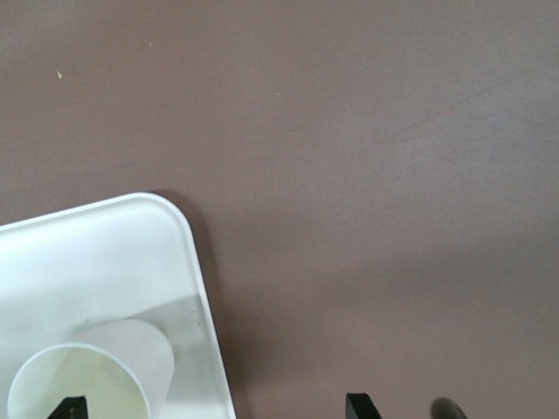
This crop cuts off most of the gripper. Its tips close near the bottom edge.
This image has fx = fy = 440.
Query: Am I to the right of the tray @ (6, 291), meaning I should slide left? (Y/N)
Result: Y
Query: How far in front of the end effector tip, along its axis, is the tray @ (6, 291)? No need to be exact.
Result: about 14 cm
